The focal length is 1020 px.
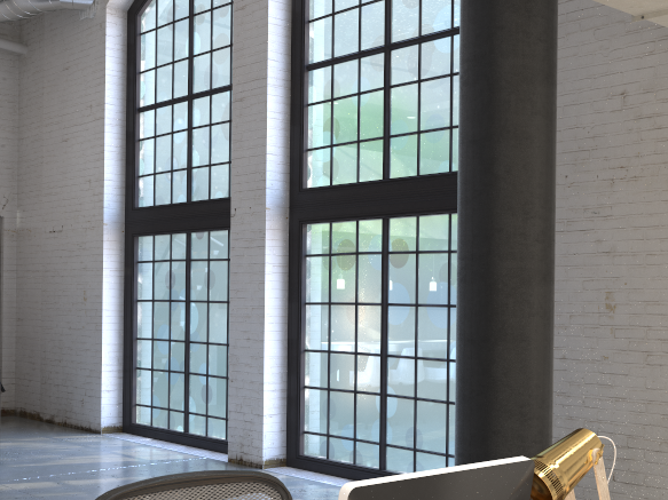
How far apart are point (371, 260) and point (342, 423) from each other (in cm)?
145

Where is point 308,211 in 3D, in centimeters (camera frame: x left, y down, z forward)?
(22, -34, 910)

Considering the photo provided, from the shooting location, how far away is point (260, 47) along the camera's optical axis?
931 centimetres

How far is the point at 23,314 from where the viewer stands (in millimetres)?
13015

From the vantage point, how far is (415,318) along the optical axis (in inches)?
317

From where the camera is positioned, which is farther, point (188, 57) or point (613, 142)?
point (188, 57)

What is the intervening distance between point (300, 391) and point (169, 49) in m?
4.24

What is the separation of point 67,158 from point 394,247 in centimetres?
543

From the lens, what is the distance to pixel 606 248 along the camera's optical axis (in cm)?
633

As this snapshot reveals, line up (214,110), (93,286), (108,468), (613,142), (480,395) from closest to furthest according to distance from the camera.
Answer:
(480,395) < (613,142) < (108,468) < (214,110) < (93,286)

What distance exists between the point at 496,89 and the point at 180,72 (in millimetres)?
6302

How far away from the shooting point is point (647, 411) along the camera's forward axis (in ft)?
19.8

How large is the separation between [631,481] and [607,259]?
4.57ft

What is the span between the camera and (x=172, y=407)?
35.6ft

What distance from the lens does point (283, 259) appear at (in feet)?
30.4

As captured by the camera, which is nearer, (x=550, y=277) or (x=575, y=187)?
(x=550, y=277)

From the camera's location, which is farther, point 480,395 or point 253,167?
point 253,167

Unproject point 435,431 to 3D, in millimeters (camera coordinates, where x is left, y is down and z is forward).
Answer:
(-796, 1425, 7855)

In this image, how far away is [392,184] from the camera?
827 centimetres

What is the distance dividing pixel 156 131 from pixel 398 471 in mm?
5040

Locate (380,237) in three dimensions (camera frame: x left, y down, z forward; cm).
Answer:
(-39, -10, 844)

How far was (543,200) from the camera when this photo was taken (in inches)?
207

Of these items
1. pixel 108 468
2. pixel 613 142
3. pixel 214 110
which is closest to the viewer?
pixel 613 142
